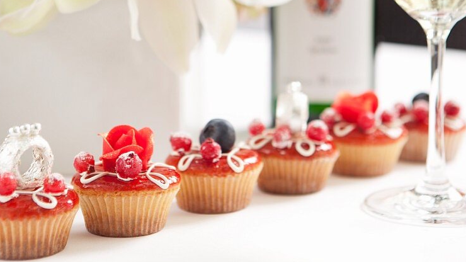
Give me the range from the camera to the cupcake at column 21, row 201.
About 53.8 cm.
